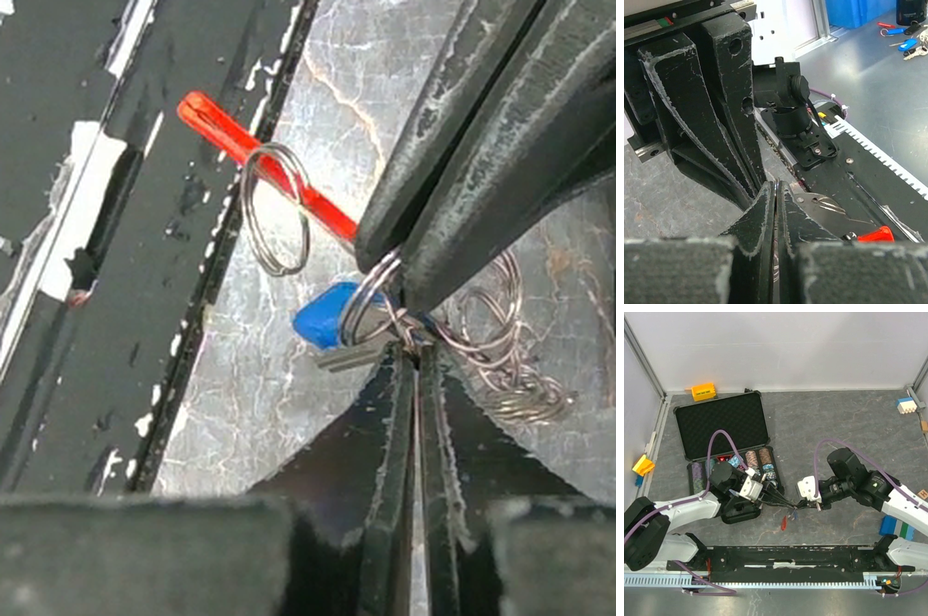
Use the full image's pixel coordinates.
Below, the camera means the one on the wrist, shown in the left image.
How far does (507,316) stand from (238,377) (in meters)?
0.114

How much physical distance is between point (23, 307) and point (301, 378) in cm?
11.2

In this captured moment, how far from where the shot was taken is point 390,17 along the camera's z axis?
0.354 metres

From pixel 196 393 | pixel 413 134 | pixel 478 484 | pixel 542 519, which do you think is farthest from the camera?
pixel 196 393

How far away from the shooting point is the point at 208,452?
0.327 m

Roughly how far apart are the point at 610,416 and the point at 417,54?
18.2cm

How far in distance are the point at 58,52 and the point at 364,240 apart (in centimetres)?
27.8

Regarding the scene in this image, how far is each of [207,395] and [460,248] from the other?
0.238 m

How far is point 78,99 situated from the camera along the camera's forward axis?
1.123 ft

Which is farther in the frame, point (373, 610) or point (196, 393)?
point (196, 393)

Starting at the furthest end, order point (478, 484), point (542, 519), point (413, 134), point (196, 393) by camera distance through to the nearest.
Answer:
point (196, 393) → point (413, 134) → point (478, 484) → point (542, 519)

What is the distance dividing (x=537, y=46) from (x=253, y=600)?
77mm

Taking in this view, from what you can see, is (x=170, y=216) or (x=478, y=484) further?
(x=170, y=216)

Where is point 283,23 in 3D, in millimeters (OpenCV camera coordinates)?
(-10, -126, 352)

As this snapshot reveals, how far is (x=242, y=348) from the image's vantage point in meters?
0.333

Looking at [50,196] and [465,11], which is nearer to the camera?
[465,11]

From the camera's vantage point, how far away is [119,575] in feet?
0.113

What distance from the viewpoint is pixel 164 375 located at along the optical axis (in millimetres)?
331

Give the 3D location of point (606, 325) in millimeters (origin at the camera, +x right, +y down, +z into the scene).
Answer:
(130, 8, 335)

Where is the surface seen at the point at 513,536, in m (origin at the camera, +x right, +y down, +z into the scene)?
(0.009, 0.010, 0.034)

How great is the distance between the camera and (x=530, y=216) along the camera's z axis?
0.378 feet

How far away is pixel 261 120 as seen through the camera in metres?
0.346

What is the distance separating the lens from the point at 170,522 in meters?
0.036
